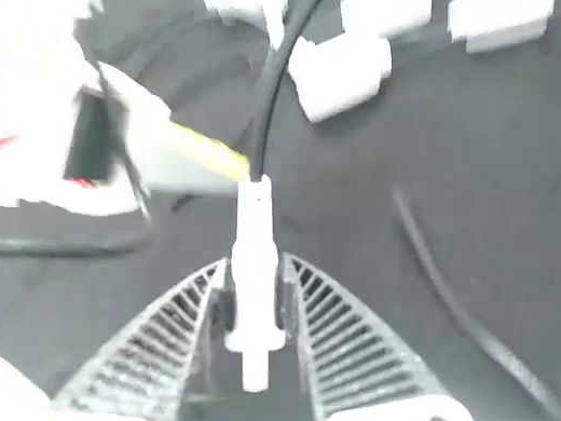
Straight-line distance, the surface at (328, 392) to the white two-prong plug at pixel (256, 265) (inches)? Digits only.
1.7
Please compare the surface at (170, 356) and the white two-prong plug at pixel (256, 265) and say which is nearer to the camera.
surface at (170, 356)
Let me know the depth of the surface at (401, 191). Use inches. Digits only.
10.4
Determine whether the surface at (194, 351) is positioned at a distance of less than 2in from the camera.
no
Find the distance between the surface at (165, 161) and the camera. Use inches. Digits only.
6.8
